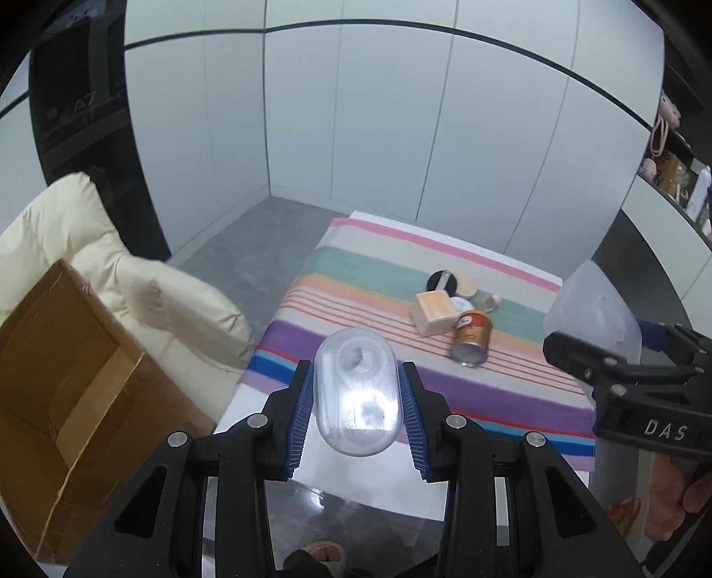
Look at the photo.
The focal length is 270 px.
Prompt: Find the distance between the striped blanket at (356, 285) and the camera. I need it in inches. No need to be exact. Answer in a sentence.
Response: The striped blanket at (356, 285) is at a depth of 18 in.

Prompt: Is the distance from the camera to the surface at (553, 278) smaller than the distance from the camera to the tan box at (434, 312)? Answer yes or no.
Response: No

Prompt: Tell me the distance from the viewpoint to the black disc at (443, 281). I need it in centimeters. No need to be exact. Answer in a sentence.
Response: The black disc at (443, 281) has a depth from the camera of 44 cm.

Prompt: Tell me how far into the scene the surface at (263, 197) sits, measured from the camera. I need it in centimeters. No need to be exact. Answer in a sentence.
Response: The surface at (263, 197) sits 150 cm from the camera.

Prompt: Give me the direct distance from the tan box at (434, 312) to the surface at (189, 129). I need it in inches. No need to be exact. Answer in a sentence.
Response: A string stretched from the tan box at (434, 312) to the surface at (189, 129) would measure 46 in.

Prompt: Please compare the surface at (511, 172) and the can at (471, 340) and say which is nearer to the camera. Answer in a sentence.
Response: Measured from the camera, the closer of the surface at (511, 172) and the can at (471, 340) is the can at (471, 340).

